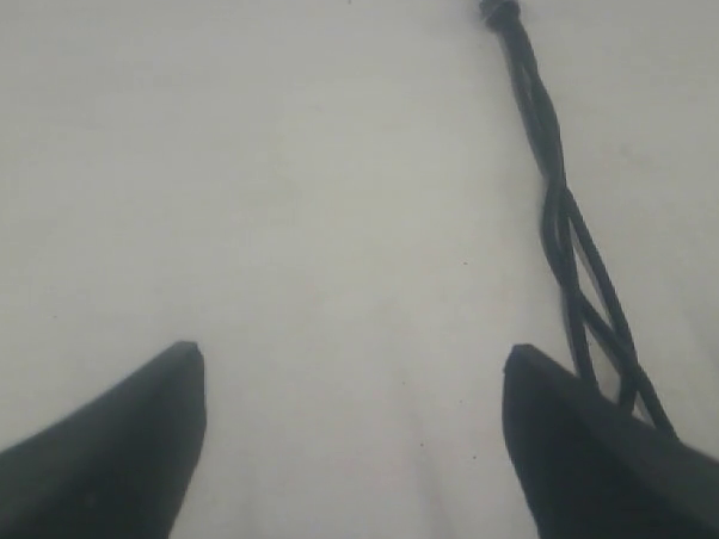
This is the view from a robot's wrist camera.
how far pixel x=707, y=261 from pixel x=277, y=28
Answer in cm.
Roughly 32 centimeters
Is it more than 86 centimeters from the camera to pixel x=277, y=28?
Nope
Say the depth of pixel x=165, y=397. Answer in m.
Roughly 0.10 meters
